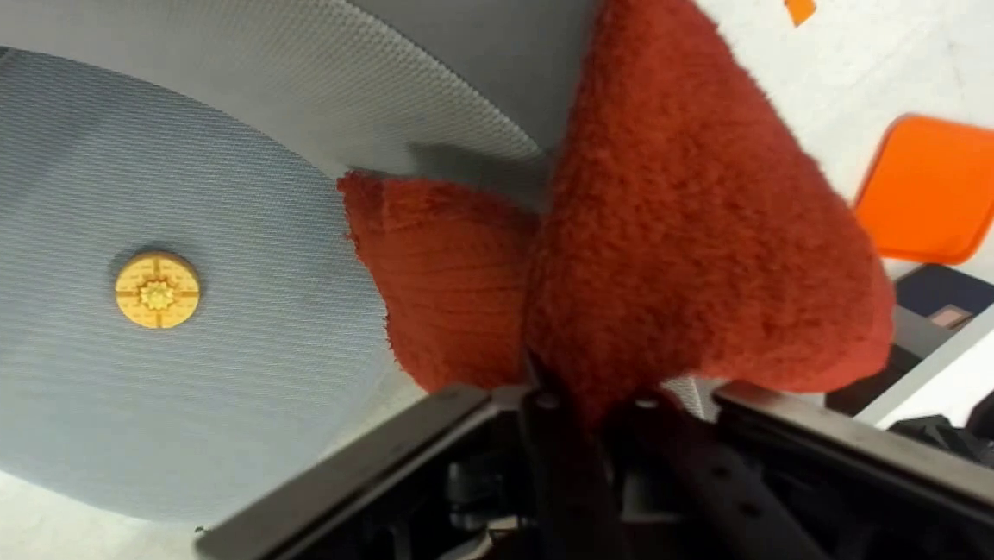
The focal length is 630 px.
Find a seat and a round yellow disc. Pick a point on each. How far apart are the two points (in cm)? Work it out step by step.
Seat: pixel (163, 415), depth ≈ 68.0 cm
Round yellow disc: pixel (158, 291), depth ≈ 60.9 cm
Difference in the image plane ≈ 13.4 cm
Depth difference = 68.0 − 60.9 = 7.1 cm
Straight-line distance = √(difference in the image plane² + depth difference²) = √(13.4² + 7.1²) = 15.2 cm
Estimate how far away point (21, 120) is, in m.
0.523
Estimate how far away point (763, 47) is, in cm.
109.7
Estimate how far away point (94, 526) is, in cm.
126.5
